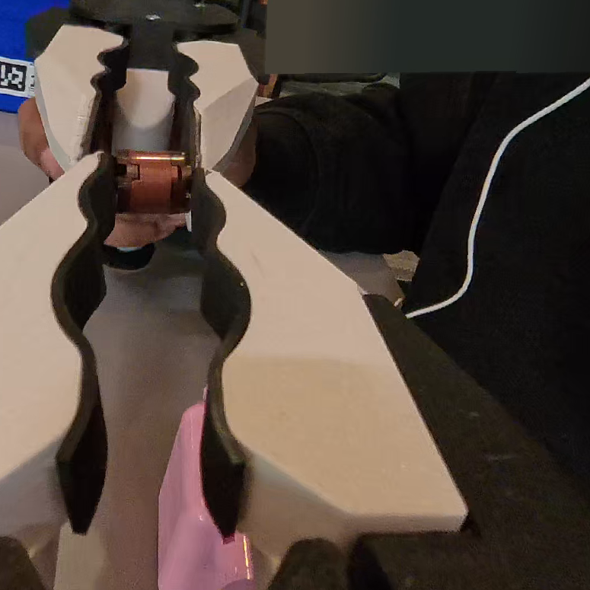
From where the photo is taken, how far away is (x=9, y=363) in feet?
0.25

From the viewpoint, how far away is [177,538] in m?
0.19

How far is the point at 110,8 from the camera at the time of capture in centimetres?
23.1

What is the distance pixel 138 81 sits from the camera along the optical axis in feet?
0.75

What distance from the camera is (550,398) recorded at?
278 mm

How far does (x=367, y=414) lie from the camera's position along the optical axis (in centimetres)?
8.0

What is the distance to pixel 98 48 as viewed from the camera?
19.5cm

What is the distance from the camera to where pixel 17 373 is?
0.247 ft
